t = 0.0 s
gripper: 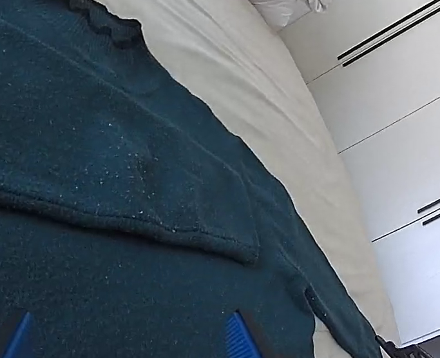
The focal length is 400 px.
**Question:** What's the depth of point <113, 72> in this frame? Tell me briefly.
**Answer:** The z-distance from the camera to point <113, 72> is 30.9 cm.

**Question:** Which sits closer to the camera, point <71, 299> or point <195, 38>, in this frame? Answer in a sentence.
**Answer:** Between point <71, 299> and point <195, 38>, the one closer to the camera is point <71, 299>.

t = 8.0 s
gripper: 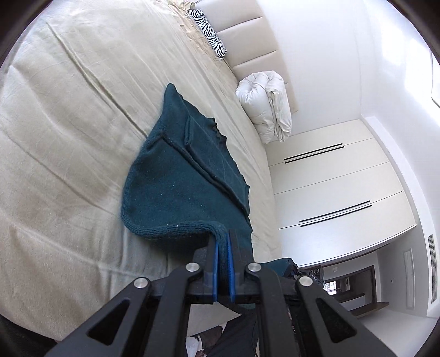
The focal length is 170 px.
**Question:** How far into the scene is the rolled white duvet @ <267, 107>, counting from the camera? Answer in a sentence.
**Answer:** Looking through the camera, the rolled white duvet @ <267, 107> is about 133.5 cm away.

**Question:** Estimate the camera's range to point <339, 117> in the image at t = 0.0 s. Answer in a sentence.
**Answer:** From the lens, point <339, 117> in the image at t = 0.0 s is about 225.9 cm away.

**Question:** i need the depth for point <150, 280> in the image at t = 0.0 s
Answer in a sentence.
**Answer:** Relative to the camera, point <150, 280> in the image at t = 0.0 s sits at a depth of 22.0 cm.

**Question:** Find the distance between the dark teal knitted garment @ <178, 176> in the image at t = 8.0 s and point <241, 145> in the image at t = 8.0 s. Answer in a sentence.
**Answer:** distance from the dark teal knitted garment @ <178, 176> in the image at t = 8.0 s to point <241, 145> in the image at t = 8.0 s is roughly 62.7 cm

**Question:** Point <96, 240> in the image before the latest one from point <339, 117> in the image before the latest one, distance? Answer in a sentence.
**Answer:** The direct distance between point <96, 240> in the image before the latest one and point <339, 117> in the image before the latest one works out to 223.9 cm.

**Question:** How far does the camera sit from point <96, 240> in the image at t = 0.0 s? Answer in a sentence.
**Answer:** From where the picture was taken, point <96, 240> in the image at t = 0.0 s is about 20.1 cm away.

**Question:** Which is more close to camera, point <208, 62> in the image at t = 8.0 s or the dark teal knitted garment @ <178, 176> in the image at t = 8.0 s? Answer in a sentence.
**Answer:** Of point <208, 62> in the image at t = 8.0 s and the dark teal knitted garment @ <178, 176> in the image at t = 8.0 s, the shallower in depth is the dark teal knitted garment @ <178, 176> in the image at t = 8.0 s.

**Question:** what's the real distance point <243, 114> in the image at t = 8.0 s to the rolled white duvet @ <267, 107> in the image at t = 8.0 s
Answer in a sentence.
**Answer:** The actual distance between point <243, 114> in the image at t = 8.0 s and the rolled white duvet @ <267, 107> in the image at t = 8.0 s is close to 27.2 cm.

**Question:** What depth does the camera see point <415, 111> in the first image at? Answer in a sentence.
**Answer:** The distance between the lens and point <415, 111> in the first image is 199.3 cm.

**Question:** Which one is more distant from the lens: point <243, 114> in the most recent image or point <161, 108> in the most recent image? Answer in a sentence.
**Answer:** Between point <243, 114> in the most recent image and point <161, 108> in the most recent image, the object deeper in the scene is point <243, 114> in the most recent image.

